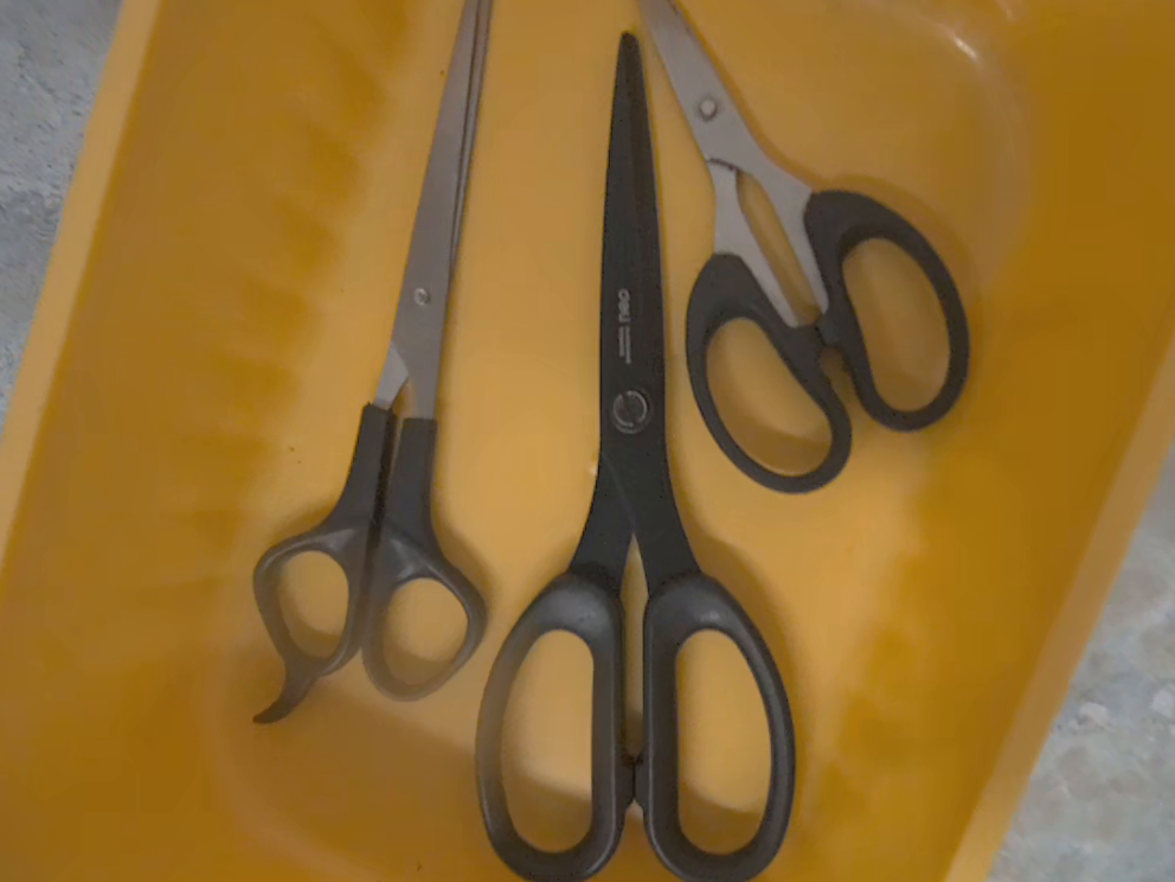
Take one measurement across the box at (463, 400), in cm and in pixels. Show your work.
Physical span ≈ 17.2 cm
Opposite edges: (41, 299), (1123, 559)
Span in pixels = √((1123 - 41)² + (559 - 299)²) = 1113 px
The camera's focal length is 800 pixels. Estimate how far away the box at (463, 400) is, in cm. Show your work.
Depth = focal length · physical span / span in pixels = 800 · 17.2 / 1113 = 12.4 cm
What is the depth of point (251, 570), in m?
0.20
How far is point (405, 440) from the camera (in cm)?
18.5
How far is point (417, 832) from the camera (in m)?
0.20
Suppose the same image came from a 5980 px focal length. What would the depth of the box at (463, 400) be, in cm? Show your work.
Depth = focal length · physical span / span in pixels = 5980 · 17.2 / 1113 = 92.4 cm
